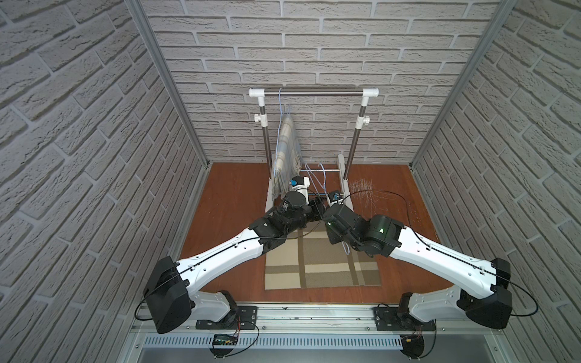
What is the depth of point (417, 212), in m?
1.032
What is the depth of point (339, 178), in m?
1.154
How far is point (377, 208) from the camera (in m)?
1.053
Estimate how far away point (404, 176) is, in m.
1.178
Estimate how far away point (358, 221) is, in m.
0.521
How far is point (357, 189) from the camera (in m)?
1.120
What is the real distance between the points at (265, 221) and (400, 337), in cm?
61.5
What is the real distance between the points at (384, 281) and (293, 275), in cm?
34.7
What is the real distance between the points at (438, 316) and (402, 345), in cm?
23.6
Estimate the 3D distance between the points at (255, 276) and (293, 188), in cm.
41.1
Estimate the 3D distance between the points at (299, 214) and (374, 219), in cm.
18.4
